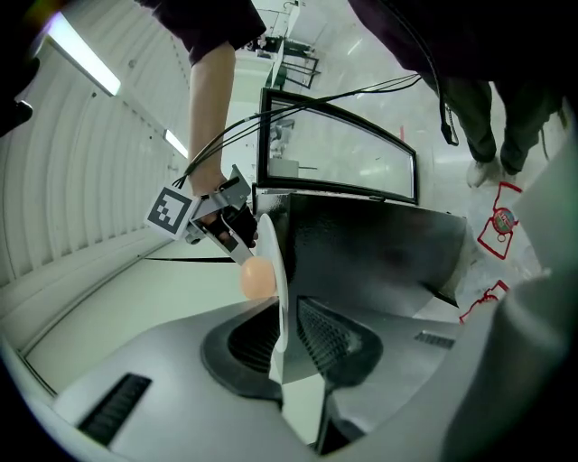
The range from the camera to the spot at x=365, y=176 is 617 millimetres.
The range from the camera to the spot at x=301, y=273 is 113 millimetres.
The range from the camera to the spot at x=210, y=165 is 194 millimetres.
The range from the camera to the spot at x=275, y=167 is 456 millimetres.
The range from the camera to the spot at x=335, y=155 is 541 millimetres.
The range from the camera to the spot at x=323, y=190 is 510 millimetres.
